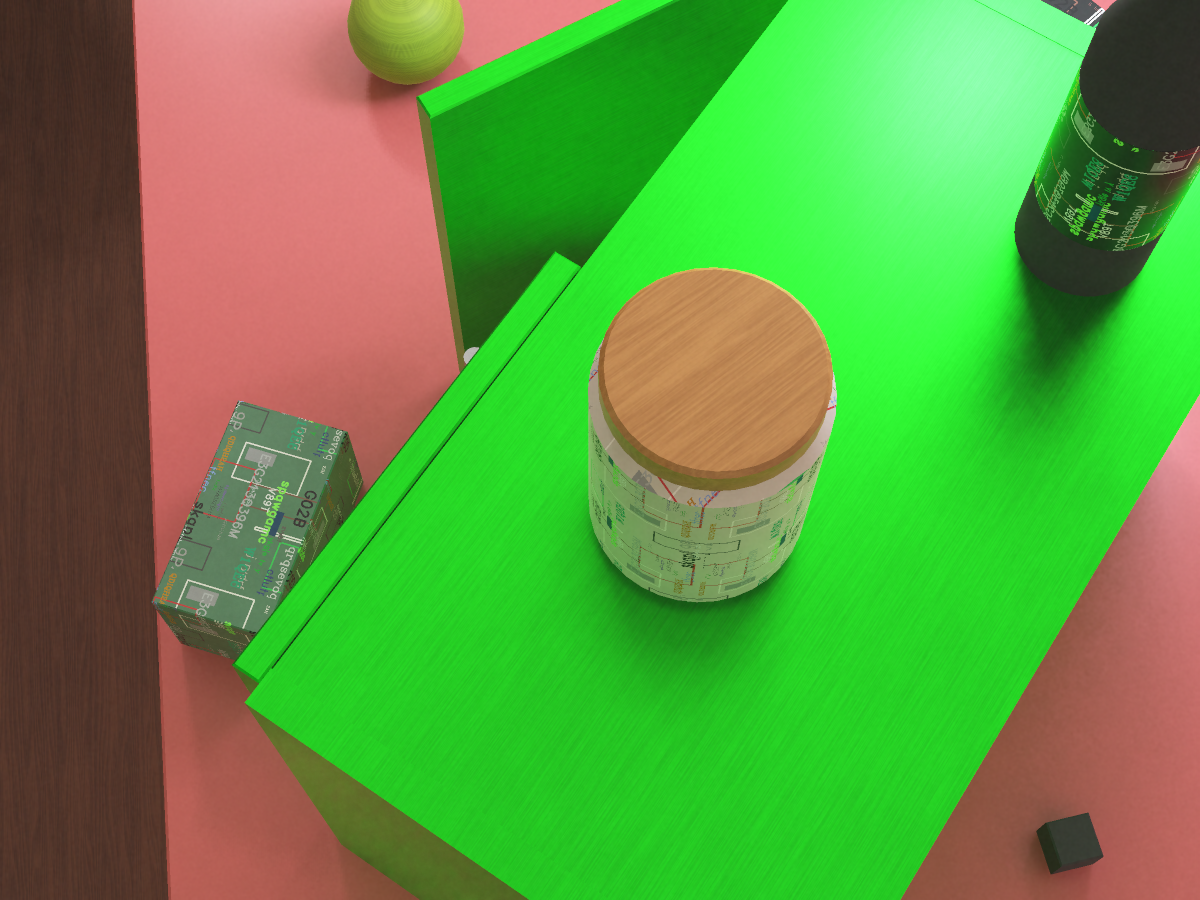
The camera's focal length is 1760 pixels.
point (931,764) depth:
69.2 cm
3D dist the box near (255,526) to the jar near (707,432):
42.4 cm
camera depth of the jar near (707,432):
60.6 cm
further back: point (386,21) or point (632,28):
point (386,21)
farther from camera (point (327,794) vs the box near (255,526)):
the box near (255,526)
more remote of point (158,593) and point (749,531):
point (158,593)
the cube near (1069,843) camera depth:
94.7 cm
